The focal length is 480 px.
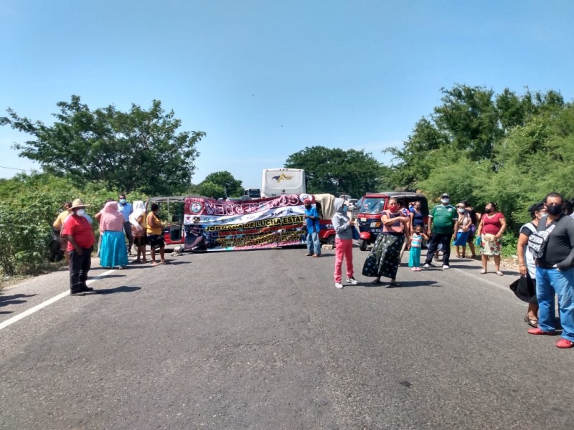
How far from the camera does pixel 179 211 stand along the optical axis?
62.6ft

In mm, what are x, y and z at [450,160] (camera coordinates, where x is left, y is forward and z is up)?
(-8730, 25859, 2936)

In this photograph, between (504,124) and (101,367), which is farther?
(504,124)

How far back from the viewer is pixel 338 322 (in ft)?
21.3

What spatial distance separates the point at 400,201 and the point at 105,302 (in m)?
10.2

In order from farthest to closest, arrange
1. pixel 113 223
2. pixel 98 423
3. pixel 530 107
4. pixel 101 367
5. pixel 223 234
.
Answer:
pixel 530 107 > pixel 223 234 > pixel 113 223 > pixel 101 367 > pixel 98 423

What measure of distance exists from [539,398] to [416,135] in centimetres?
3049

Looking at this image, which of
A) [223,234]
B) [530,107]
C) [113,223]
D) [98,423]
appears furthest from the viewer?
[530,107]

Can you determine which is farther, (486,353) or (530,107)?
(530,107)

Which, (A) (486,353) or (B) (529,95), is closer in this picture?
(A) (486,353)

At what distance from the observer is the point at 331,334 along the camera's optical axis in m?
5.91

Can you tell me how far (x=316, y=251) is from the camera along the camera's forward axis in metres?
14.3

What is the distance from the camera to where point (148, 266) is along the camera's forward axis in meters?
12.6

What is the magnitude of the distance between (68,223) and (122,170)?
87.4ft

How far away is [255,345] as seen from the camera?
18.1ft

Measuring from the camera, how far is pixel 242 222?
54.0 feet

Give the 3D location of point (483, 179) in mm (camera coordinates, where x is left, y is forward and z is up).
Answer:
(-7515, 18516, 1360)

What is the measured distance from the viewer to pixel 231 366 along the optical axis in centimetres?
488

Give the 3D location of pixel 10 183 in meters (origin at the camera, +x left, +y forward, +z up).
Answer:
(11.92, 20.84, 1.38)

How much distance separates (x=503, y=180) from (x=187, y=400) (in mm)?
15668

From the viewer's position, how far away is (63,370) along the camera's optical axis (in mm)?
4883

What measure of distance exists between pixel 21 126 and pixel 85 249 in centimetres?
2770

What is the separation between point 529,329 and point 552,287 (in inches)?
24.0
